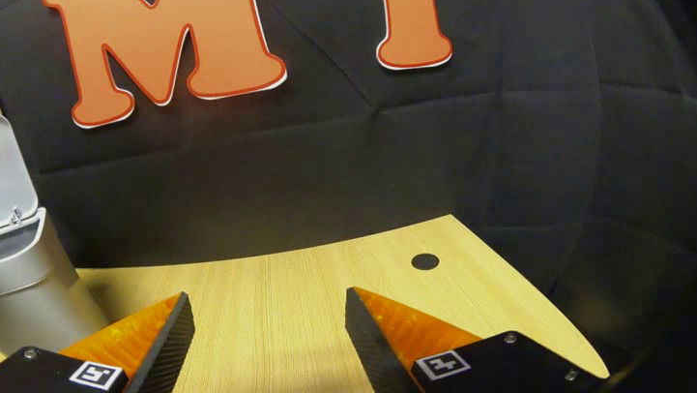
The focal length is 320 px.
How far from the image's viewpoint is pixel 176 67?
0.345m

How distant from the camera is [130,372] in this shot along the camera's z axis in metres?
0.066

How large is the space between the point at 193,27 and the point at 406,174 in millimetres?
481

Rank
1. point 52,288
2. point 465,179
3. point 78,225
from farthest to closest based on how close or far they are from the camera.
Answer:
point 465,179, point 78,225, point 52,288

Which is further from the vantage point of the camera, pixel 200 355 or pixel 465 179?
pixel 465 179

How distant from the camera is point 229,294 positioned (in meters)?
0.536

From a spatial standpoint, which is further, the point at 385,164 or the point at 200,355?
the point at 385,164

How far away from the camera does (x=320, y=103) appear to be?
469 mm

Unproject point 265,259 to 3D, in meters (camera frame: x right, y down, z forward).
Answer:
(-0.170, 0.157, 0.634)

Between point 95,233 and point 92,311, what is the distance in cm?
23.0

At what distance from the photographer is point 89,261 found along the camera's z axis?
0.507 m

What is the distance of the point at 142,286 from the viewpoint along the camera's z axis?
52.7cm

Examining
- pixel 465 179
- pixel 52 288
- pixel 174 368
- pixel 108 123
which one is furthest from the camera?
pixel 465 179

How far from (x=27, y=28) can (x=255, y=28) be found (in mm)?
387

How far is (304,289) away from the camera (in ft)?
1.829

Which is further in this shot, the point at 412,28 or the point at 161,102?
the point at 412,28

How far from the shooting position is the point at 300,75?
43.1cm

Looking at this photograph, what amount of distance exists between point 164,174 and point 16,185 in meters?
0.260

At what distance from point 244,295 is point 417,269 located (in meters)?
0.335

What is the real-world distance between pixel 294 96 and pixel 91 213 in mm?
457

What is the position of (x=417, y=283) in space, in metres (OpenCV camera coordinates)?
(0.138, 0.184, 0.559)

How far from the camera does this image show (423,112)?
55.0cm

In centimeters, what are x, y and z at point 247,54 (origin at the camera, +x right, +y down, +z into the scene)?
(-13.3, -22.7, 37.7)
